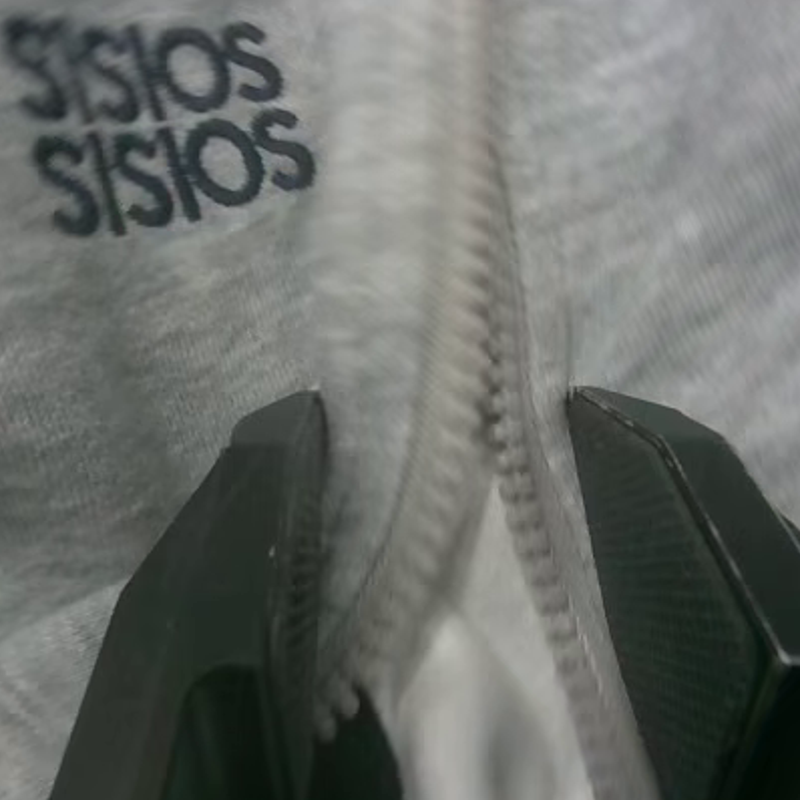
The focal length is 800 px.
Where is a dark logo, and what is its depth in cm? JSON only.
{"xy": [139, 167], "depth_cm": 10.2}
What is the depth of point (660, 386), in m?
0.105
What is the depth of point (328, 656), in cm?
9.3
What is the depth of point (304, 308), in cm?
10.5
